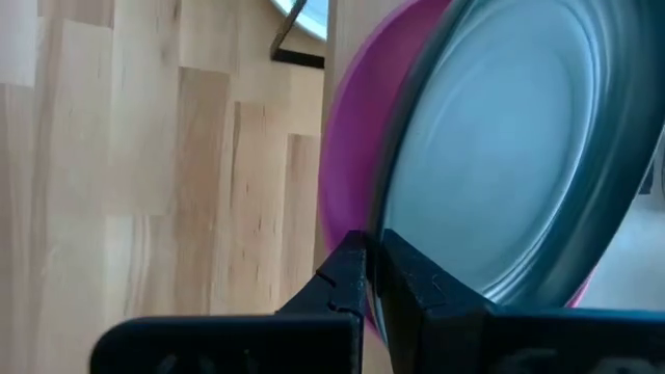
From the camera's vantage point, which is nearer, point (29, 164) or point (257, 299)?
point (29, 164)

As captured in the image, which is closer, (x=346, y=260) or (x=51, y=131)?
(x=346, y=260)

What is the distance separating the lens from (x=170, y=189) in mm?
267

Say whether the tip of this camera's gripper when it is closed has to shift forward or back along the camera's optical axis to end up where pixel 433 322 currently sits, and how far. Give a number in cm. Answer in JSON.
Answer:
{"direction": "back", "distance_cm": 5.2}

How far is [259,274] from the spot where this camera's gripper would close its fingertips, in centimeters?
21.5

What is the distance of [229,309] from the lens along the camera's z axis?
0.952 feet

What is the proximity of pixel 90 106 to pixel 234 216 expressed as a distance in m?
0.13

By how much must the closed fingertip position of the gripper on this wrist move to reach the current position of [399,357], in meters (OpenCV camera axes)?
(0.003, 0.021, -0.032)

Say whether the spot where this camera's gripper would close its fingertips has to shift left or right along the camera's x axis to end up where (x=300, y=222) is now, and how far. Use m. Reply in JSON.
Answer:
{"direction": "left", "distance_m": 0.046}

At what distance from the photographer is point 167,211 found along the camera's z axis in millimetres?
266

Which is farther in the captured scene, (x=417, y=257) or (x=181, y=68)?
(x=181, y=68)

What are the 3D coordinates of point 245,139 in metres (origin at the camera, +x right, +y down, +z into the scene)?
(-0.080, -0.041, 0.288)

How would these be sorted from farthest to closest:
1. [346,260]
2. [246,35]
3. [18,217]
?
[246,35] → [18,217] → [346,260]

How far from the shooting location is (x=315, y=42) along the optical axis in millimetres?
304

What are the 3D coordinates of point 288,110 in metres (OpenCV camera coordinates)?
(-0.045, -0.069, 0.301)

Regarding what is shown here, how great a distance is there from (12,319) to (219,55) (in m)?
0.24

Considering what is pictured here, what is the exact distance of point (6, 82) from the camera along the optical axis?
0.22 meters

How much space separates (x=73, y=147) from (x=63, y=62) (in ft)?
0.19

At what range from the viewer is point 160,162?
0.861 ft

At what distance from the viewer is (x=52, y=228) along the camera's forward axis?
0.777 feet

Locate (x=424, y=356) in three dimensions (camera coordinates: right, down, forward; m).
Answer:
(0.016, 0.031, 0.062)

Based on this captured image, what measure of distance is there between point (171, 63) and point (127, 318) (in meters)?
0.20

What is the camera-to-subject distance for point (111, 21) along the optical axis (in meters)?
0.24

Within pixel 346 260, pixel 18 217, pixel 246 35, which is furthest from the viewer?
pixel 246 35

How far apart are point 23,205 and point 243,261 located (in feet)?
0.52

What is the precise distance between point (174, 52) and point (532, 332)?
297 mm

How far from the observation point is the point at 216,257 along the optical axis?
284mm
